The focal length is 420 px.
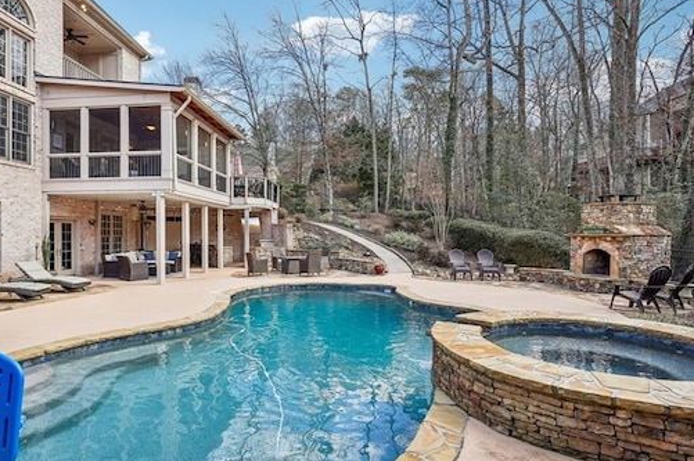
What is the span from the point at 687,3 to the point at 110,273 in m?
20.5

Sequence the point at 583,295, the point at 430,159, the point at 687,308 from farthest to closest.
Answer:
the point at 430,159
the point at 583,295
the point at 687,308

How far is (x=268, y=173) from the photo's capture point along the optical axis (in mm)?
24637

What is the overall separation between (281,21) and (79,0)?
1307 cm

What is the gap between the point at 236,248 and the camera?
18.6 m

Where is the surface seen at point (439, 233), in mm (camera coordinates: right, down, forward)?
(3906, 126, 18106)

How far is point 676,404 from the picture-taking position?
118 inches

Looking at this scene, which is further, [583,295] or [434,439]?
[583,295]

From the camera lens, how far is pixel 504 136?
2073cm

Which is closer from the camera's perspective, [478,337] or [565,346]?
[478,337]

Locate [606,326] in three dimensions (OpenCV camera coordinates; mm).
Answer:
(3587, 1336, 6077)

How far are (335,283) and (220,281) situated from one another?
11.3 feet

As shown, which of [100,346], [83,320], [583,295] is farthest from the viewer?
[583,295]

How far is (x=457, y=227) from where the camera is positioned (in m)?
17.7

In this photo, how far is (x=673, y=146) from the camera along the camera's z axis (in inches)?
620

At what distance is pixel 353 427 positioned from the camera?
420 centimetres

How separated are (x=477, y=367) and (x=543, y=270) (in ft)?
33.5

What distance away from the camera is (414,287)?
1163 cm

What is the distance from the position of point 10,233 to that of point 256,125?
16.5 meters

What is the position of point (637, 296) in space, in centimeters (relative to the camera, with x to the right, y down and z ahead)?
(561, 130, 851)

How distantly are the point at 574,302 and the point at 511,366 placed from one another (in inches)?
262

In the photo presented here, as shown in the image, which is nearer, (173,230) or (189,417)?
(189,417)

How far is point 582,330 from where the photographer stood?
619cm
